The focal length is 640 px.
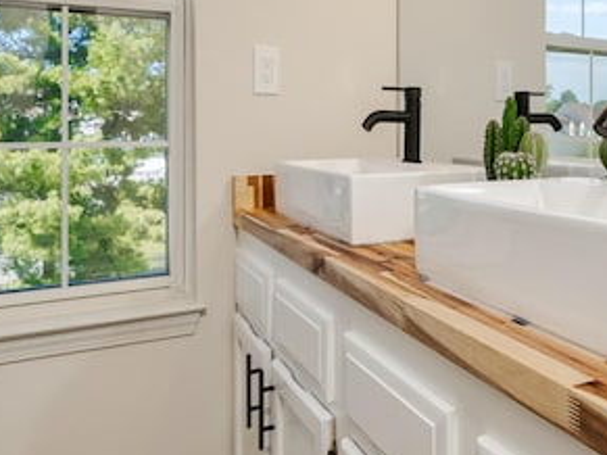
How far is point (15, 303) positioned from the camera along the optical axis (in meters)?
1.68

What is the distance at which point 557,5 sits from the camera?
49.1 inches

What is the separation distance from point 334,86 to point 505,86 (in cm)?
54

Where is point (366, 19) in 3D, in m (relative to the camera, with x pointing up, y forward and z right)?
(0.60, 1.80, 0.18)

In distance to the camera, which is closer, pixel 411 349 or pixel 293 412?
pixel 411 349

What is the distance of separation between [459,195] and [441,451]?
0.98 feet

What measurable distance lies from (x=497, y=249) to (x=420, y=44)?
3.71ft

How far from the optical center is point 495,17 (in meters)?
1.44

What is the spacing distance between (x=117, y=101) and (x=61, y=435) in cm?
81

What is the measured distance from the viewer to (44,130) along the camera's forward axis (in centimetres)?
165

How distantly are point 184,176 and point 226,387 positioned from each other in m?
0.57

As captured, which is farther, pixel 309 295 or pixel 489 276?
pixel 309 295

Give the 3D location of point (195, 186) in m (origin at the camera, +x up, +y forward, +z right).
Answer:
(0.11, 1.72, -0.27)

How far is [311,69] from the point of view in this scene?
176 cm

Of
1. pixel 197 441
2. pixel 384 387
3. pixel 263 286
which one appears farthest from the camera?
pixel 197 441

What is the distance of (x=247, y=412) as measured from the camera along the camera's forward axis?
65.5 inches

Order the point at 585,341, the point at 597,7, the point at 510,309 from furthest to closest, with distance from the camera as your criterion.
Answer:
the point at 597,7, the point at 510,309, the point at 585,341

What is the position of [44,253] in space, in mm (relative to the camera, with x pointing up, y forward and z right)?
(-49, 1705, -611)

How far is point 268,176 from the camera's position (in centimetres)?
175

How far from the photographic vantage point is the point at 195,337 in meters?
1.79

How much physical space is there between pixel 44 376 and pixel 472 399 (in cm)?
126

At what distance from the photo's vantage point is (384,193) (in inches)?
46.9

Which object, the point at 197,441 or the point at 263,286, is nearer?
the point at 263,286
